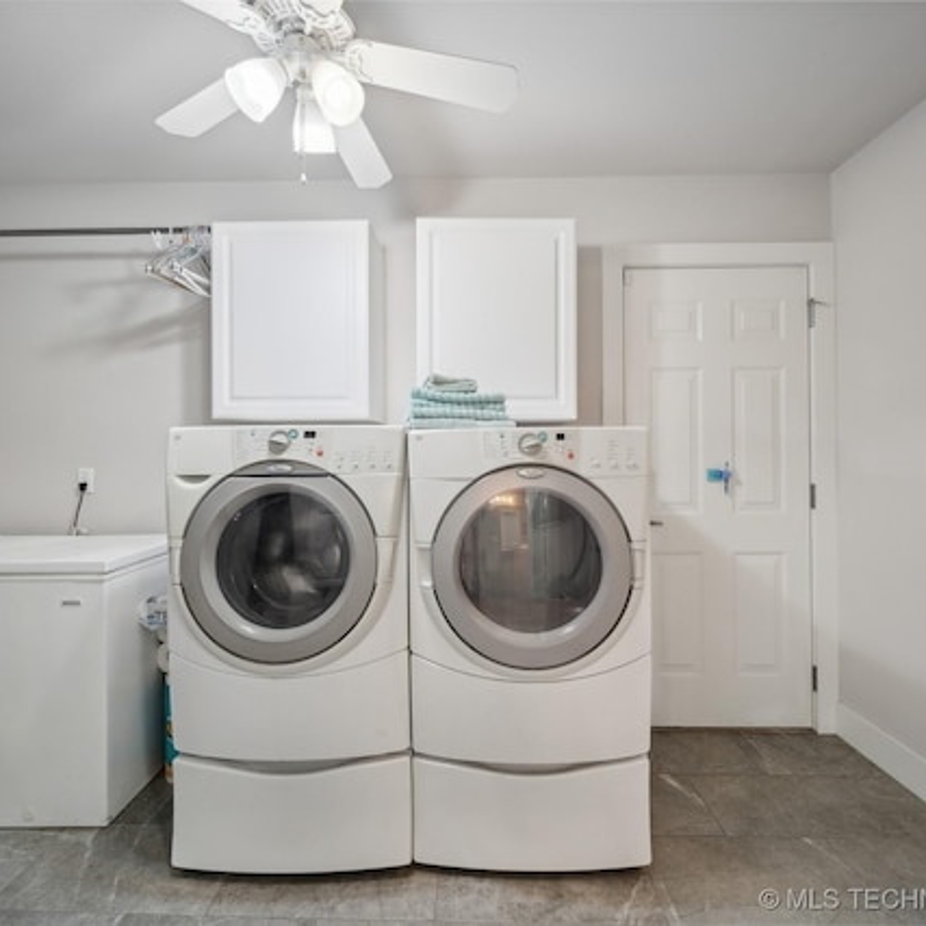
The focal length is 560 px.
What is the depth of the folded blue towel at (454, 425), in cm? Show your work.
Endpoints: (407, 424), (515, 424)
True span ≈ 33.4 cm
Span in pixels = 515 − 407 = 108 px
Distance from the camera = focal length × true span / span in pixels = 560 × 33.4 / 108 = 173.2 cm
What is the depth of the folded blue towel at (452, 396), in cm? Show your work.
Endpoints: (410, 395), (505, 399)
True span ≈ 30.0 cm
Span in pixels = √((505 − 410)² + (399 − 395)²) = 95 px
Distance from the camera = focal length × true span / span in pixels = 560 × 30.0 / 95 = 176.8 cm
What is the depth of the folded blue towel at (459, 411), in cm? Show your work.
Endpoints: (409, 412), (507, 412)
True span ≈ 30.4 cm
Span in pixels = 507 − 409 = 98 px
Distance from the camera = focal length × true span / span in pixels = 560 × 30.4 / 98 = 173.7 cm
